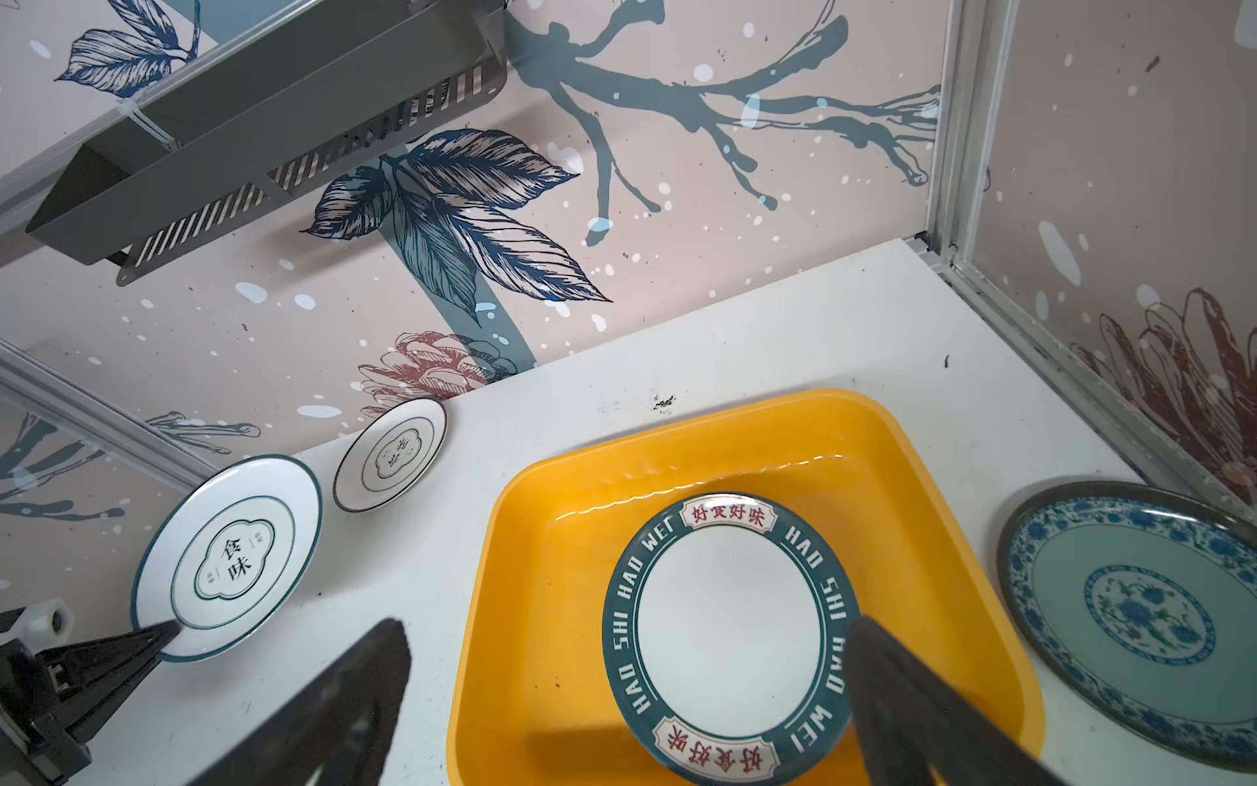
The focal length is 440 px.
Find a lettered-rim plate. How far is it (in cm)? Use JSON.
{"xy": [770, 757], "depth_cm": 25.1}
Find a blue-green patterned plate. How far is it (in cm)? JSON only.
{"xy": [1128, 568], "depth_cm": 28.6}
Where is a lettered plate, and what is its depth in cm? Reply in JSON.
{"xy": [229, 552], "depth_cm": 43.4}
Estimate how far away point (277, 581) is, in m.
0.408
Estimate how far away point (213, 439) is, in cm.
73.0
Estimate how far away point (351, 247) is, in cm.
54.6
